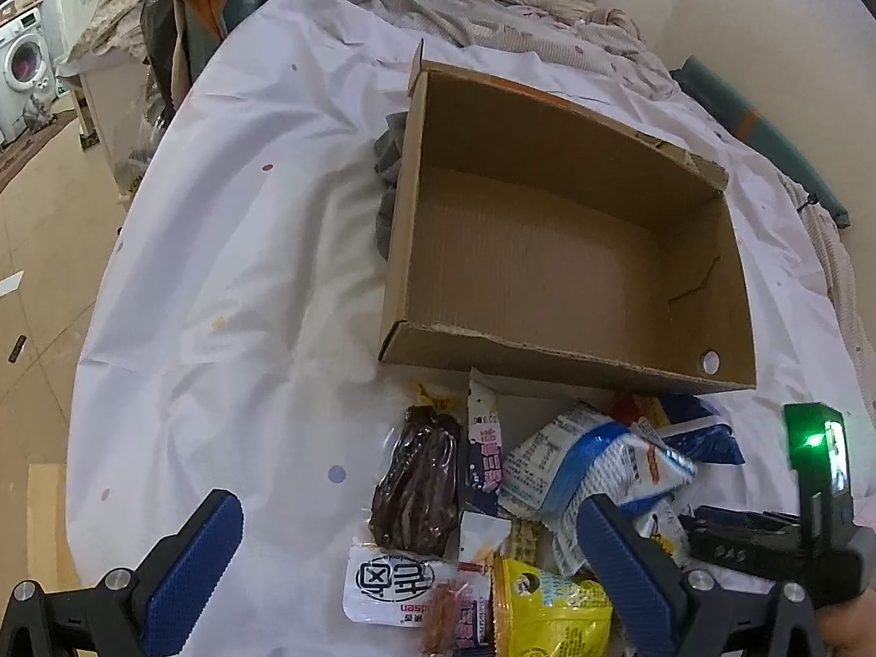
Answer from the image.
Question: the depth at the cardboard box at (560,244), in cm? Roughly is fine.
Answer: 31 cm

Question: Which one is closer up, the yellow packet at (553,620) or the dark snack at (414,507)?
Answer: the yellow packet

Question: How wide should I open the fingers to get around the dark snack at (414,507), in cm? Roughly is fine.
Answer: 4 cm

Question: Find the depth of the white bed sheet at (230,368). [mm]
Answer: 239 mm

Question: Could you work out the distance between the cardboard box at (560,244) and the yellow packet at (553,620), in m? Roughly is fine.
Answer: 0.29 m

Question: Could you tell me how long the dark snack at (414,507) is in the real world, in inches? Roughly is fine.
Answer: 3 in

